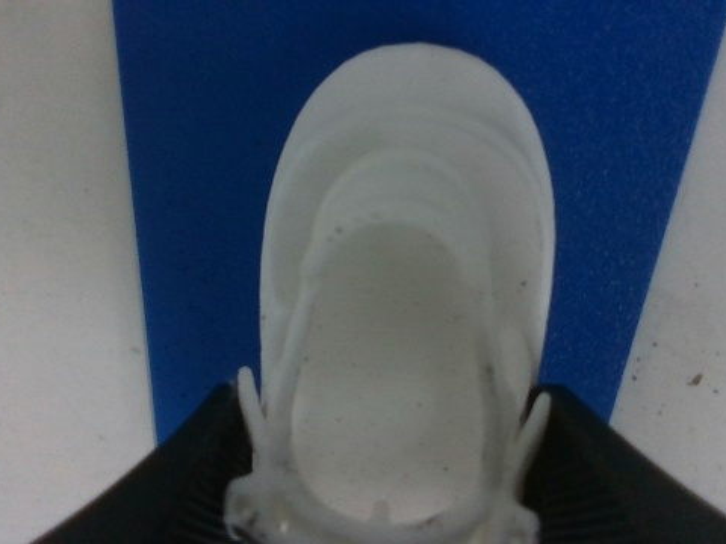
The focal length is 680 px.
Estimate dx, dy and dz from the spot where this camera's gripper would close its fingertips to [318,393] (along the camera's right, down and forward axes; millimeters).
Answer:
(-12, -8, 18)

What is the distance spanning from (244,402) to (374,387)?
2.7 cm

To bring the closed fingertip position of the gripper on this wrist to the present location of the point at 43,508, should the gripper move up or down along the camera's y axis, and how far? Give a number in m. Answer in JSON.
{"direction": "down", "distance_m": 0.029}

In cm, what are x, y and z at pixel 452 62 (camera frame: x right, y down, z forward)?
(1.6, -3.7, 12.1)

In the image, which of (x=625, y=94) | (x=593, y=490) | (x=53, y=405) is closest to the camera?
(x=593, y=490)

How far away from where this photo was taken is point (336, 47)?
121 millimetres

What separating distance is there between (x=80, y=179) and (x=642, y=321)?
116 mm

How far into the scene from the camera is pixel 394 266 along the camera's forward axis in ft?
0.42

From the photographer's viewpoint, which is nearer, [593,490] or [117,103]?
[593,490]

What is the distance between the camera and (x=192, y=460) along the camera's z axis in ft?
0.30

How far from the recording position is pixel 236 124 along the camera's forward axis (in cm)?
12.8

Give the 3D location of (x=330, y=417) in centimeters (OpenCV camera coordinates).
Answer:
(-0.7, 3.0, 13.8)

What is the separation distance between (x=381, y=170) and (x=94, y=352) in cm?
8.0

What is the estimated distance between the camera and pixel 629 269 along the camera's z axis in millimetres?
134

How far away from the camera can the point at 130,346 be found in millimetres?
152

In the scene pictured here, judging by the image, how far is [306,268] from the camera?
0.431ft

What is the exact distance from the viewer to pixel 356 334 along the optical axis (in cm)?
13.4

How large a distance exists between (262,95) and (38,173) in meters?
0.05

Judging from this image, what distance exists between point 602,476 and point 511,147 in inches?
2.39

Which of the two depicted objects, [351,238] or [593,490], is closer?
[593,490]

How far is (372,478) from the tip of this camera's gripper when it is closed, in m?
0.02

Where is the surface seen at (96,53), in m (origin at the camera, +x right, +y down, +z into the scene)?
(-0.050, -0.041, 0.127)

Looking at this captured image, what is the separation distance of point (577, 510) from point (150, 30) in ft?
0.35

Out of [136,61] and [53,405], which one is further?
[53,405]

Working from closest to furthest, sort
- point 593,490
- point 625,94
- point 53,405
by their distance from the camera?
point 593,490 < point 625,94 < point 53,405

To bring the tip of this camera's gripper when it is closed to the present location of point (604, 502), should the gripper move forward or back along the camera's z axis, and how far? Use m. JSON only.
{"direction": "back", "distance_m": 0.033}

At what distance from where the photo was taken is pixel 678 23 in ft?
0.38
